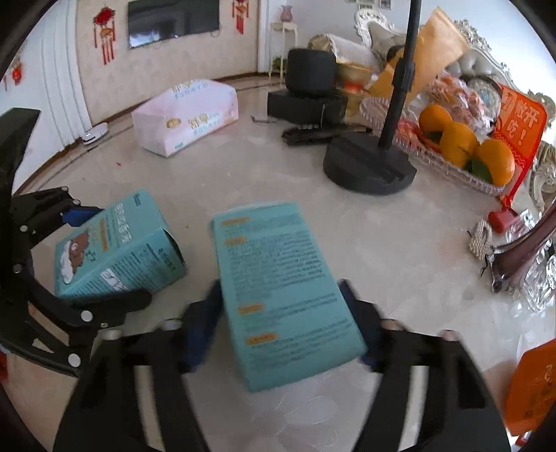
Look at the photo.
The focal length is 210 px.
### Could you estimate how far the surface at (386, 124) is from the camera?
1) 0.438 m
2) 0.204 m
2

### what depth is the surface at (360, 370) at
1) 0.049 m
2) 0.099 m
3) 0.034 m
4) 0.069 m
2

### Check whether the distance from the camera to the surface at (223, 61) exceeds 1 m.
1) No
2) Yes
2

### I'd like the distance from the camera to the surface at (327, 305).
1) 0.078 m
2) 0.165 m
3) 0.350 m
1

